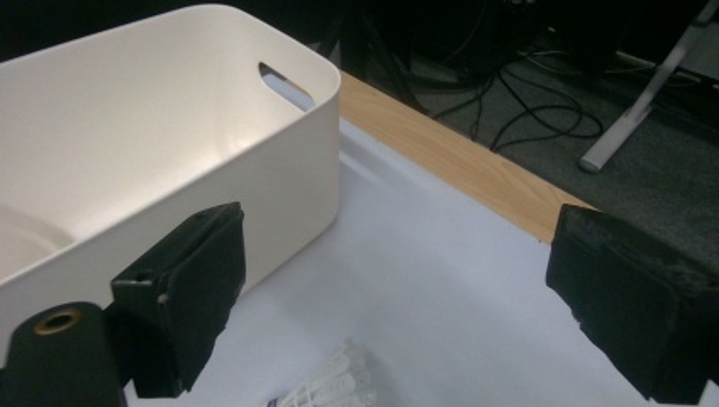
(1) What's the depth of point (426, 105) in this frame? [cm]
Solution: About 152 centimetres from the camera.
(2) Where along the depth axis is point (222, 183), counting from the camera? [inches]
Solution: That's 8 inches.
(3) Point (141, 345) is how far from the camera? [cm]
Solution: I'd estimate 6 centimetres.
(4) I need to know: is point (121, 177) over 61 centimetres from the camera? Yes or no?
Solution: No
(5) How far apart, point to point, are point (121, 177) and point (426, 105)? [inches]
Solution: Straight line: 52 inches.
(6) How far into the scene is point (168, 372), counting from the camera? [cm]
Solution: Around 6 centimetres.
